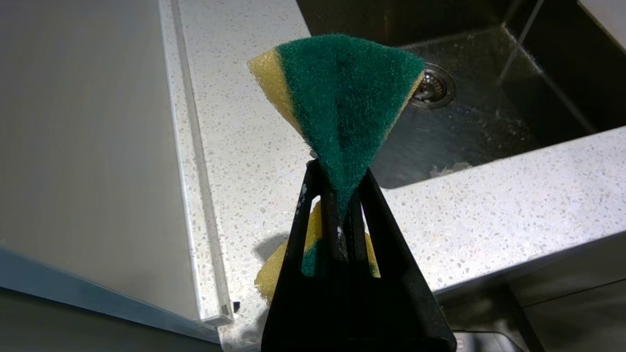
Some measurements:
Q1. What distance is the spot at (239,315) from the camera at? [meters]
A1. 0.257 meters

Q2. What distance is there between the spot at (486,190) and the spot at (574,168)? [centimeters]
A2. 9.3 centimeters

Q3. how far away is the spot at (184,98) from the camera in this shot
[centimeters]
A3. 30.5 centimeters

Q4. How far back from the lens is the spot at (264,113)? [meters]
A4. 0.349 meters

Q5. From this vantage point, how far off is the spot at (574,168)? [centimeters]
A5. 32.8 centimeters

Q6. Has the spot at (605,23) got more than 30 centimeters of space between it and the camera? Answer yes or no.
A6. yes

